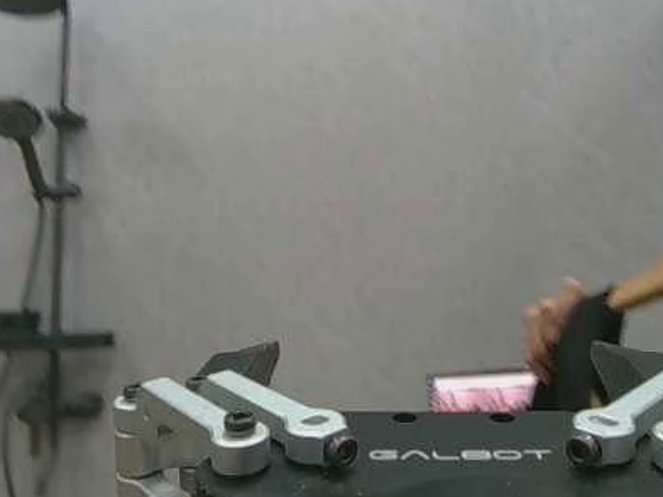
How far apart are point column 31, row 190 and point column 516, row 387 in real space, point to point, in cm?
131.2 centimetres.
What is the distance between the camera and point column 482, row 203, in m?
1.710 metres.
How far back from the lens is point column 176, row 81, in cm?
178.5 centimetres.
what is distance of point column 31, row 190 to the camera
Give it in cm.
178.8 centimetres.
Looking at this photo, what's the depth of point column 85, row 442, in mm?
1736 millimetres.
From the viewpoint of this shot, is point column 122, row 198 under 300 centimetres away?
Yes.
